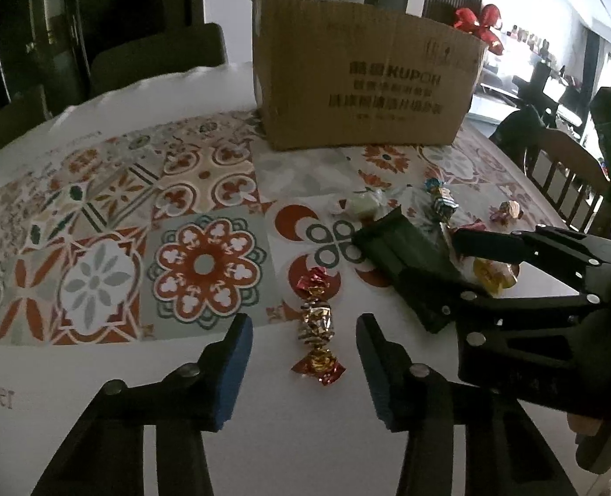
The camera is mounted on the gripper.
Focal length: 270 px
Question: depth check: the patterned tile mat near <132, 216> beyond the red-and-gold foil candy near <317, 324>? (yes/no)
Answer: Yes.

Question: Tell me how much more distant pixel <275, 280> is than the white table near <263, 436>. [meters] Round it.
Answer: Depth difference is 0.06 meters.

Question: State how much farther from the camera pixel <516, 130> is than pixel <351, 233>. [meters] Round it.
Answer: Just about 0.16 meters.

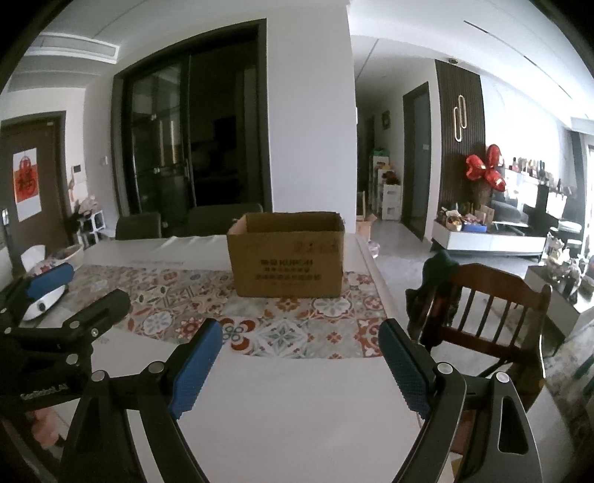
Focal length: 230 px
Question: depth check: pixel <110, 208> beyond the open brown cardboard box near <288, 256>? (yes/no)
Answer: Yes.

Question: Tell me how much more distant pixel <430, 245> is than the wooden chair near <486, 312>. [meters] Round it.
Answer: Depth difference is 2.00 meters.

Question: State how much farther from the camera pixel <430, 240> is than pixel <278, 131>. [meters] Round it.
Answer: Just about 1.05 meters.

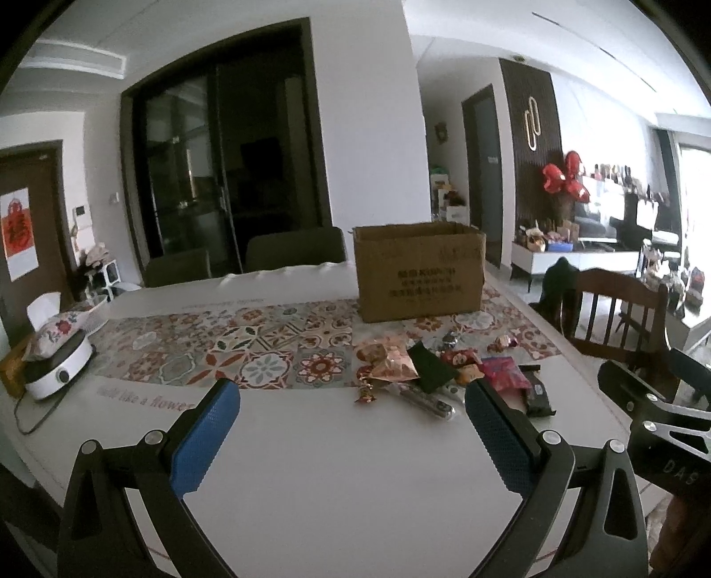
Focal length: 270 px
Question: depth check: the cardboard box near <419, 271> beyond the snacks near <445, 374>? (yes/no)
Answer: Yes.

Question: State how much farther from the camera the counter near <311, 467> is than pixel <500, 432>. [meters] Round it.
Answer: Just about 0.16 meters.

